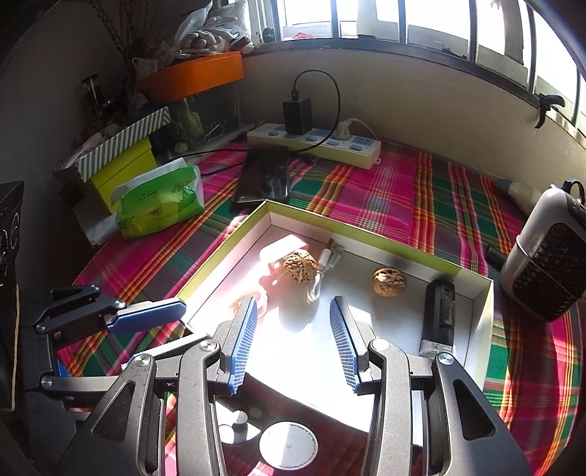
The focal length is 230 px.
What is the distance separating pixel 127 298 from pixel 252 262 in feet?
0.525

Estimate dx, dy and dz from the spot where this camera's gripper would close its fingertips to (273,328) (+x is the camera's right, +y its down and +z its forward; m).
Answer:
(-0.016, 0.032, 0.048)

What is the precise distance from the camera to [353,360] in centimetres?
7.4

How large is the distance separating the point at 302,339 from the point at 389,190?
0.234m

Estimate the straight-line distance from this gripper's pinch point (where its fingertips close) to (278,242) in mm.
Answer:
87

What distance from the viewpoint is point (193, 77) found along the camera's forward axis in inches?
12.70

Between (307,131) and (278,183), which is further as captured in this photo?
(307,131)

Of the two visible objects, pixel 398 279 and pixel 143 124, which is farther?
pixel 143 124

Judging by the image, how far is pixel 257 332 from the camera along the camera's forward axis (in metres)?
0.176

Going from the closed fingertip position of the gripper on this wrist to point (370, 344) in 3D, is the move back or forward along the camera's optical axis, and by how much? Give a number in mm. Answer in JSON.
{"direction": "back", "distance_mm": 51}

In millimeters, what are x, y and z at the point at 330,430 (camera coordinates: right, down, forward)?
(28, 131, 119)

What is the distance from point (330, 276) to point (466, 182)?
32.6cm

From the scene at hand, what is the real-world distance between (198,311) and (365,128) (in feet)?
1.403

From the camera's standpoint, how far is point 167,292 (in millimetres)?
210

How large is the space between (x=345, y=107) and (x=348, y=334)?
46.8cm

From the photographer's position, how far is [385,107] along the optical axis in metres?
0.364

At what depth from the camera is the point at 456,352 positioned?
13.8 cm

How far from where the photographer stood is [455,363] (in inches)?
2.33

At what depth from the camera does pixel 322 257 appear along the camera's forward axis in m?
0.202

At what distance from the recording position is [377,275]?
0.179 m

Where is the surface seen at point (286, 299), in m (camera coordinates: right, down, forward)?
(-0.004, 0.047, 0.194)

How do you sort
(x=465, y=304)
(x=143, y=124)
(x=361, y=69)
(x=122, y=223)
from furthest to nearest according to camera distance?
(x=361, y=69), (x=143, y=124), (x=122, y=223), (x=465, y=304)

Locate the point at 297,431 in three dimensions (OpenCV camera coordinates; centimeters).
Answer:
(0.3, 10.9, 9.9)

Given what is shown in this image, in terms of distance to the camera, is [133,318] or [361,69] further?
[361,69]

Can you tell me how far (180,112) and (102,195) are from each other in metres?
0.249

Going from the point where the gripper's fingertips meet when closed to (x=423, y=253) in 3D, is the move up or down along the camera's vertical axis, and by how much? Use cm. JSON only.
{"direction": "up", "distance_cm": 3.0}

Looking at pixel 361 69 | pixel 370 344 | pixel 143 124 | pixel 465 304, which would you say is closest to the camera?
pixel 370 344
